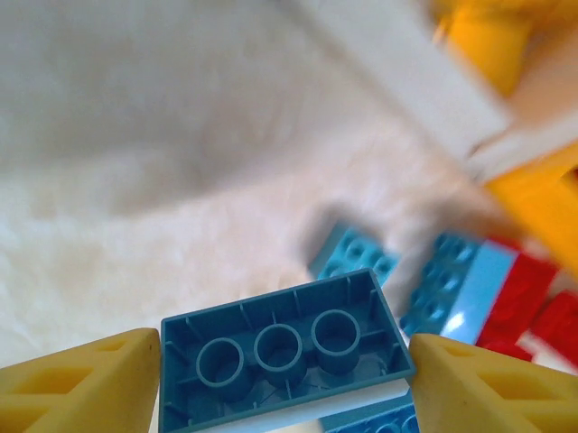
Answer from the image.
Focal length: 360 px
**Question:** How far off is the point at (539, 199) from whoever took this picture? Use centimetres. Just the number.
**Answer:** 15.7

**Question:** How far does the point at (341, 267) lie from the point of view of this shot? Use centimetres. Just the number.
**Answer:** 17.0

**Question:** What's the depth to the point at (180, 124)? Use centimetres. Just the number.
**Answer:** 17.0

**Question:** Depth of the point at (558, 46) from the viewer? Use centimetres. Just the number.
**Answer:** 15.6

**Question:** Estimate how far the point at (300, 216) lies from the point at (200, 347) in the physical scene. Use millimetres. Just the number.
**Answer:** 97

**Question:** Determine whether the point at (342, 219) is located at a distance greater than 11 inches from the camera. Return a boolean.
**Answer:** False

